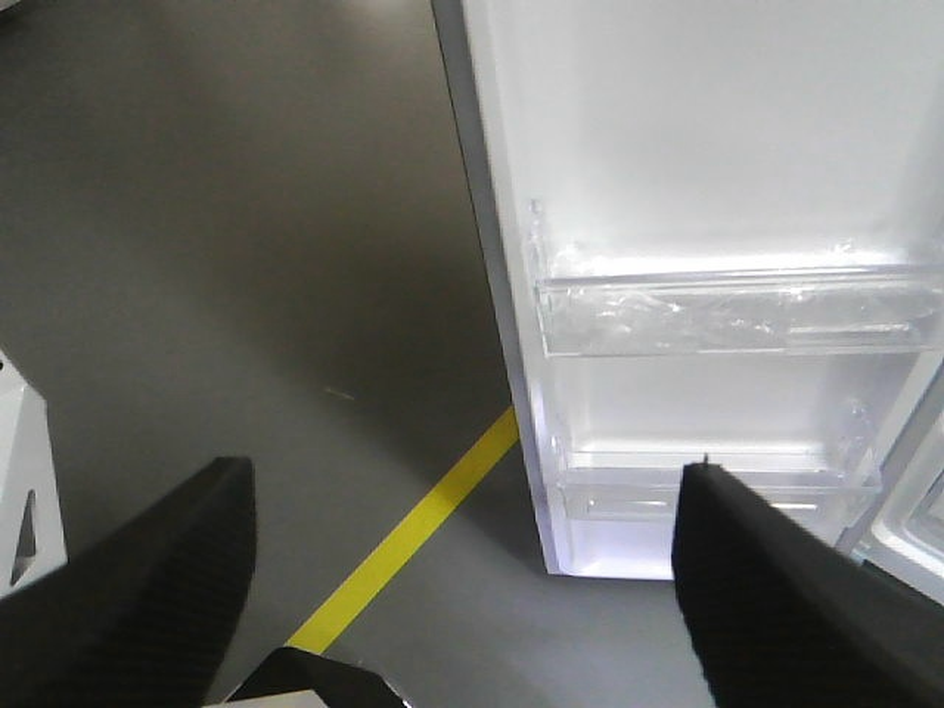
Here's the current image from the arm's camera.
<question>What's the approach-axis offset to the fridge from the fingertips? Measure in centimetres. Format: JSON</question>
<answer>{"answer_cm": 36.5}</answer>
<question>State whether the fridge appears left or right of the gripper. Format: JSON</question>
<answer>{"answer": "right"}</answer>
